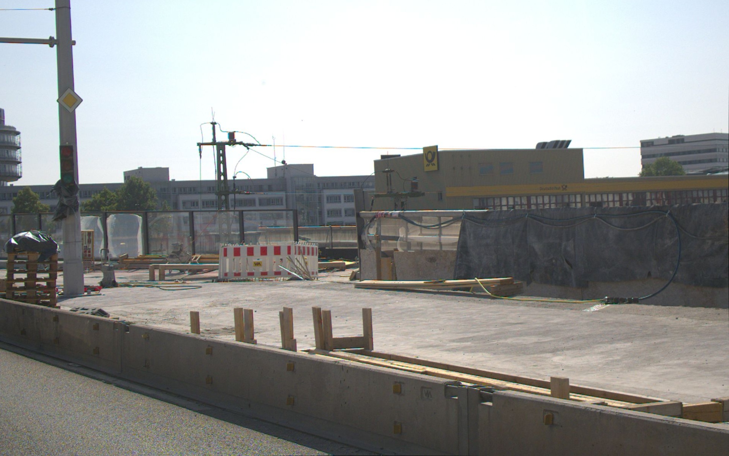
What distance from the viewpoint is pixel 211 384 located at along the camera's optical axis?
1080 cm

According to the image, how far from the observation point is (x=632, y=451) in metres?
6.25

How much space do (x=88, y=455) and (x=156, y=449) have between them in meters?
0.45

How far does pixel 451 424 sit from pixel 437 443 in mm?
199

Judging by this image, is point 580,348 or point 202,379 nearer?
point 202,379

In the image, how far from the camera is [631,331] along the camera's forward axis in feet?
51.7

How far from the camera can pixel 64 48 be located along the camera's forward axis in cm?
2758

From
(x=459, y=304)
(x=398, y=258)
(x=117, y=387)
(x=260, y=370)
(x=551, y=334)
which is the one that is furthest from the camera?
(x=398, y=258)

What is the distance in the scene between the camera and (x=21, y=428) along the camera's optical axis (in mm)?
9813

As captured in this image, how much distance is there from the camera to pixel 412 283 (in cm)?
2361

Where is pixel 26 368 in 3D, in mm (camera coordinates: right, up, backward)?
(-3577, -1535, -13862)

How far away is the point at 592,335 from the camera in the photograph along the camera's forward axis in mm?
15547

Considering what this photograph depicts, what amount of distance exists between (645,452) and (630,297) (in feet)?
48.4

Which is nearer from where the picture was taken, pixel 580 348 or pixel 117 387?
pixel 117 387

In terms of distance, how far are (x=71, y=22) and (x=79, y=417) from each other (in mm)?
18516

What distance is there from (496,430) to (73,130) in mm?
21790

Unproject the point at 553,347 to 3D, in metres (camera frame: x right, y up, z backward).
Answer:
(2.17, -1.40, -14.74)

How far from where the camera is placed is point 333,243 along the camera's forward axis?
4524cm

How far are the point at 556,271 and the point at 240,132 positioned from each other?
4021 cm

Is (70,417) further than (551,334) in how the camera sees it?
No

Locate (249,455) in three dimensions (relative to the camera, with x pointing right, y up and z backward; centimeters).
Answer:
(-74, -151, -853)

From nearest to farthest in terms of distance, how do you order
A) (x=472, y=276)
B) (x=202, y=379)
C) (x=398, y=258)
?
(x=202, y=379) → (x=472, y=276) → (x=398, y=258)

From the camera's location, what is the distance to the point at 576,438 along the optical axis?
6.62 m
